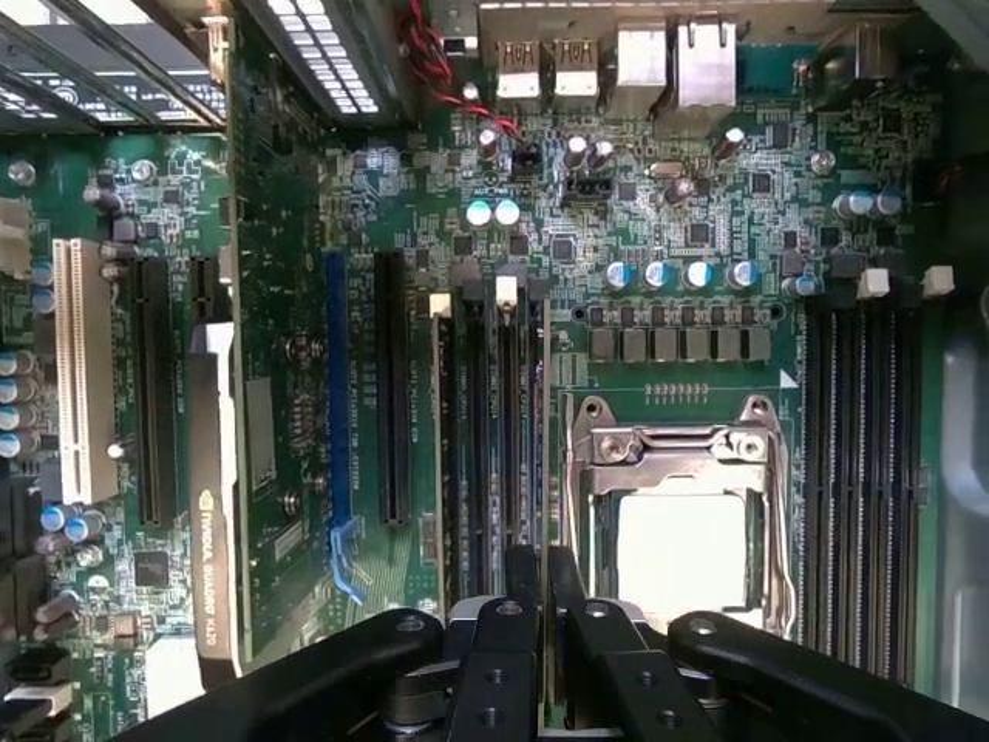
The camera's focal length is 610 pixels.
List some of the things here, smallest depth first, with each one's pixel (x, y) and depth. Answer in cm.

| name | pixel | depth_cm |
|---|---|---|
| red wire | [428, 61] | 18.1 |
| green motherboard | [394, 359] | 20.4 |

